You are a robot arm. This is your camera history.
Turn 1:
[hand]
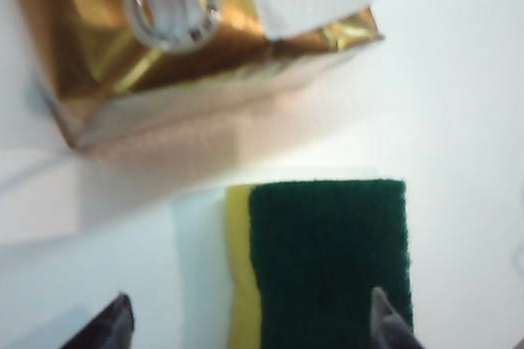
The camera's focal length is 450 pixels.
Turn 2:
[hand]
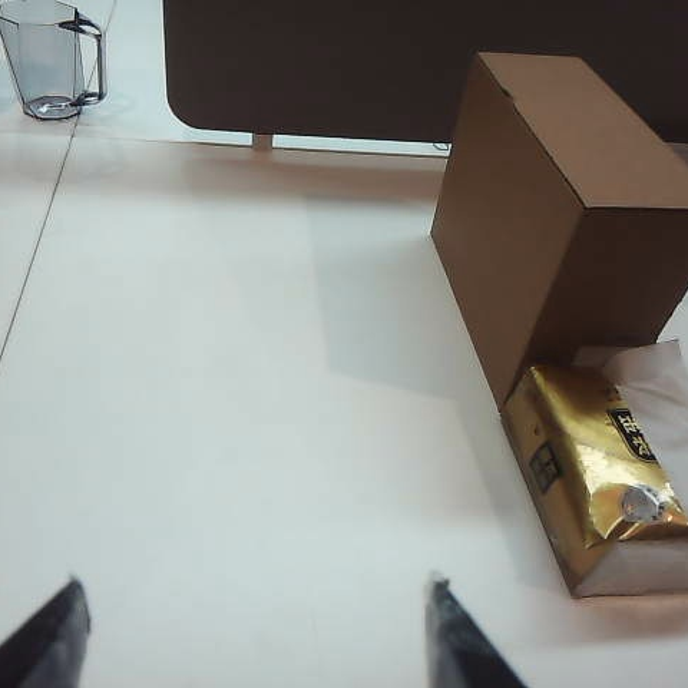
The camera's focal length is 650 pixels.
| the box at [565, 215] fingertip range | 34.8 cm |
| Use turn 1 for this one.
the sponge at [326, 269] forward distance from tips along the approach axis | 5.3 cm |
